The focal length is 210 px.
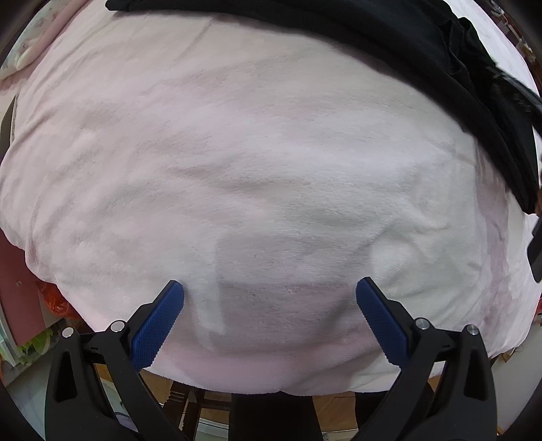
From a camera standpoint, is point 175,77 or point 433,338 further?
point 175,77

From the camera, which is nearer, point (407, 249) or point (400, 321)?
point (400, 321)

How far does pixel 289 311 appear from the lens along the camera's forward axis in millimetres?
117

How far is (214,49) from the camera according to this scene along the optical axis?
0.118 meters

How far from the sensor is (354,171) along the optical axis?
4.61 inches

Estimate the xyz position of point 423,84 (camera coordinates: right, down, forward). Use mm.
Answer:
(150, -135, 130)

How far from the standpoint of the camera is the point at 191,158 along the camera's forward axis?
116mm

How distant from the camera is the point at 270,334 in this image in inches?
4.59

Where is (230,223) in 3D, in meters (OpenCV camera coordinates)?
(-0.022, 0.001, 0.116)

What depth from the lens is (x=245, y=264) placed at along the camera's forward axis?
0.382ft

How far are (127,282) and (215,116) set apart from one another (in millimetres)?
127

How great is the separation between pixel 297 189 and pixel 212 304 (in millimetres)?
85

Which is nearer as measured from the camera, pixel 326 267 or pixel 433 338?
pixel 433 338

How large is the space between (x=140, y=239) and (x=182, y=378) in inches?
4.28

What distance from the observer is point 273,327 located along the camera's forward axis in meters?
0.116

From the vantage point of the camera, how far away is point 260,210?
4.55 inches
